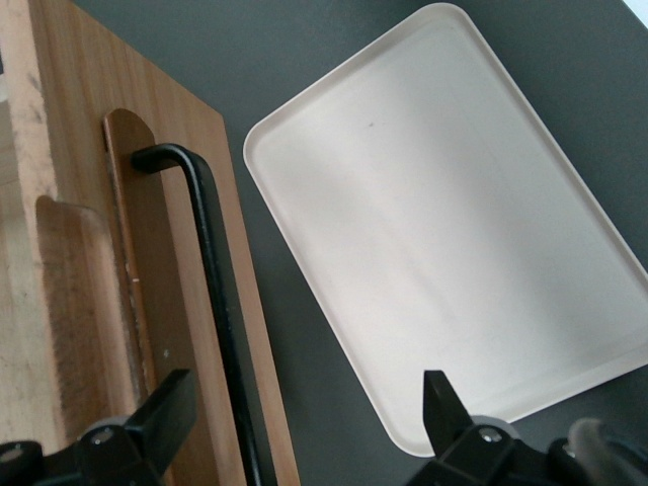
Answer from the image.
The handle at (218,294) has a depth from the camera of 5.6 inches.
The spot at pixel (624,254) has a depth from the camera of 13.4 inches.
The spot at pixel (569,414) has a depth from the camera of 13.7 inches.
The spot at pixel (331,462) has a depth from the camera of 15.9 inches.
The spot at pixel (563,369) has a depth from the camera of 13.8 inches.
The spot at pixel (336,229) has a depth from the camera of 16.2 inches.
